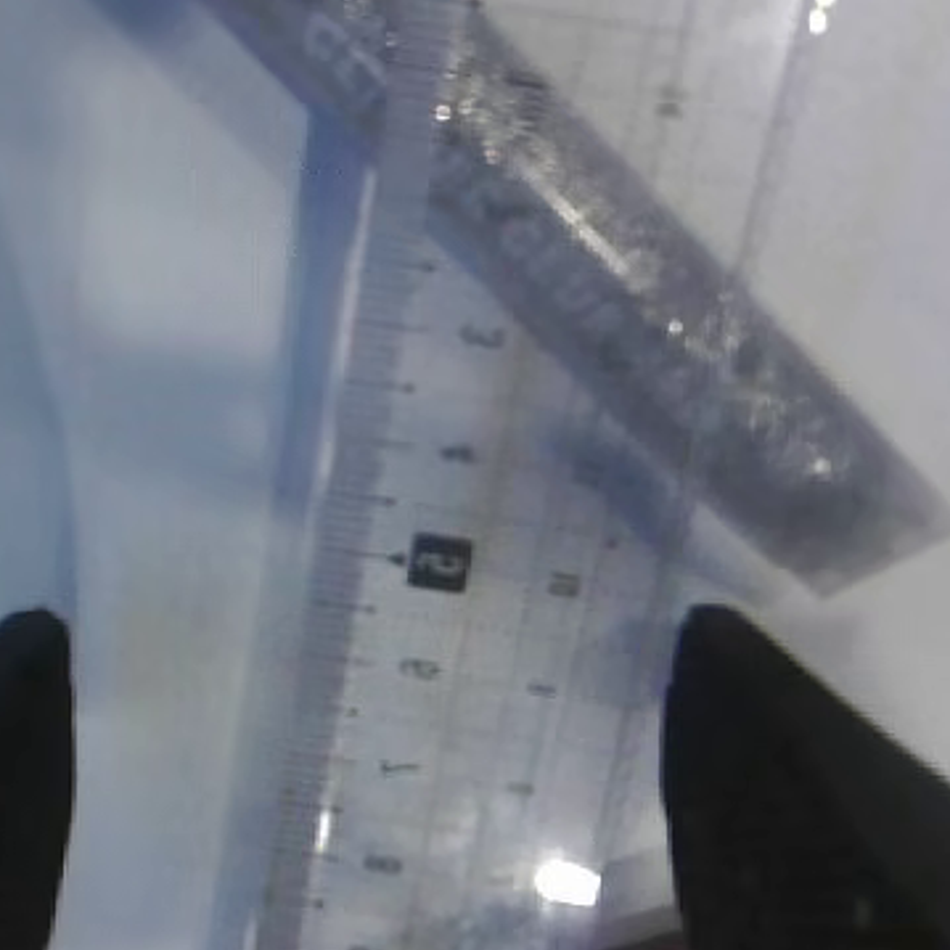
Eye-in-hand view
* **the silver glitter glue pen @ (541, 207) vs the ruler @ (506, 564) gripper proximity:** The ruler.
